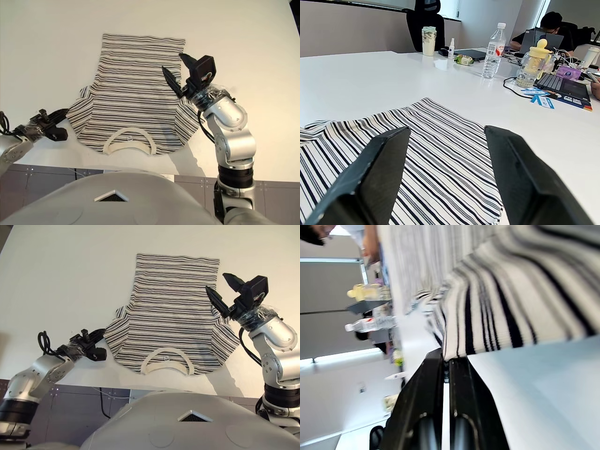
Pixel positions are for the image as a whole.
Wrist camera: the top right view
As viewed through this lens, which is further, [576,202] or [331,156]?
[331,156]

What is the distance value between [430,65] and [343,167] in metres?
0.64

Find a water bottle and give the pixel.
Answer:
(494, 52)

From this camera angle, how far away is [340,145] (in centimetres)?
24.5

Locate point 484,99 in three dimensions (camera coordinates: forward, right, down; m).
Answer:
(0.494, 0.122, -0.074)

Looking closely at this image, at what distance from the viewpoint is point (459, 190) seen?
21.1cm

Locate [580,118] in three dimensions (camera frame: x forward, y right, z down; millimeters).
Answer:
(480, 443, -7)

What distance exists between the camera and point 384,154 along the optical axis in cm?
6.7

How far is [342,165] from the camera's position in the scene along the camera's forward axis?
0.21m

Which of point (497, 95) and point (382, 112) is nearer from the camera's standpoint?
point (382, 112)

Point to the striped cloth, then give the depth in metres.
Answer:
(440,178), 0.222 metres

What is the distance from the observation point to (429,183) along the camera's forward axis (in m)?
0.21

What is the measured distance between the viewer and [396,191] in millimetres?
80

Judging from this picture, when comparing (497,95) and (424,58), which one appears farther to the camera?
(424,58)

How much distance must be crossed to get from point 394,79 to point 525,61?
0.57m

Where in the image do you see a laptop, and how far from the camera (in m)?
(562,86), 0.742 m

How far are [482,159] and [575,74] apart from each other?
1.04 meters

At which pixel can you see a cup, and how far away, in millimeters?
[428,42], 886 millimeters

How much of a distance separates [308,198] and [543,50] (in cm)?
78.5

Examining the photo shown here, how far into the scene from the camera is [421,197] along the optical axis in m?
0.20

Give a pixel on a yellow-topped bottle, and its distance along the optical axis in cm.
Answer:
(531,65), 61.7 cm

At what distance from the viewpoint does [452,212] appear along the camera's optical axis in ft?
0.61
